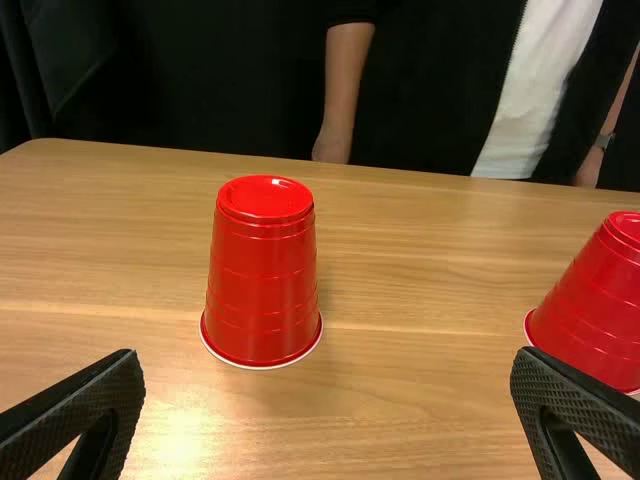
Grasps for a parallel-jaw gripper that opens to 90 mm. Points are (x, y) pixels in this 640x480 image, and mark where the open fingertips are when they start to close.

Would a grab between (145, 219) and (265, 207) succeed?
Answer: No

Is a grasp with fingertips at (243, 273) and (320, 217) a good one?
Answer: Yes

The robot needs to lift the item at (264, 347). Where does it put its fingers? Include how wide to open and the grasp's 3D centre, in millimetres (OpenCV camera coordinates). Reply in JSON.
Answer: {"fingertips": [[195, 239], [329, 243]], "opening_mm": 89, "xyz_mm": [-40, 2, 263]}

